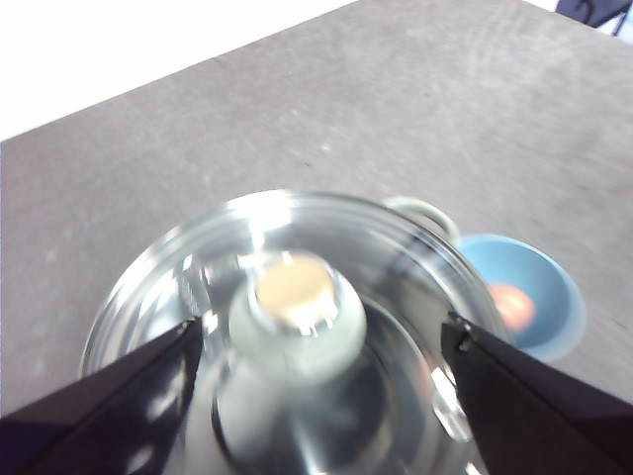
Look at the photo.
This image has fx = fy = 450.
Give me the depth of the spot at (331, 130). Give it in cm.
Approx. 58.9 cm.

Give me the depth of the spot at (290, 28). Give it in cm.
Approx. 75.7 cm.

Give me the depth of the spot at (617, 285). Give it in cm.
Approx. 44.3 cm.

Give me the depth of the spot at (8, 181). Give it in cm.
Approx. 53.4 cm.

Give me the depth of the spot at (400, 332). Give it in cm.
Approx. 34.4 cm.

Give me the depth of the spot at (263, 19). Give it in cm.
Approx. 72.4 cm.

